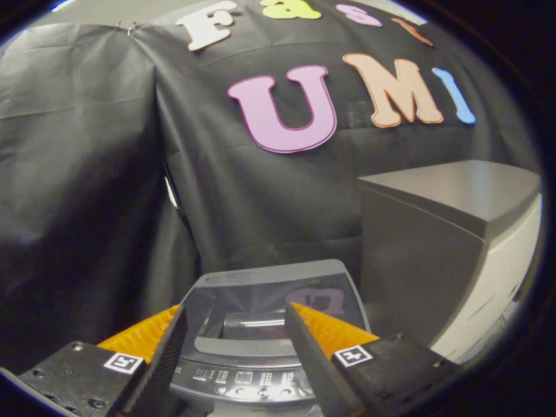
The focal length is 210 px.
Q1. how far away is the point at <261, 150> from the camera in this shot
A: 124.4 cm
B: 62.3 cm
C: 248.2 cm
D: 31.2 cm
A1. D

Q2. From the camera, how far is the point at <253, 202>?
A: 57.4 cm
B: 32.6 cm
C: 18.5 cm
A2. B

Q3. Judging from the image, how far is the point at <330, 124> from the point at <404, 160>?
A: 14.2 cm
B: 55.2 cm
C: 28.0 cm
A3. A

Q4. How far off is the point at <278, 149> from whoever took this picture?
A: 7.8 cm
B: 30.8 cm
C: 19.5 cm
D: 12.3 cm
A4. B

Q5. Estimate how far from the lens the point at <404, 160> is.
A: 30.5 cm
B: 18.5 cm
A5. A

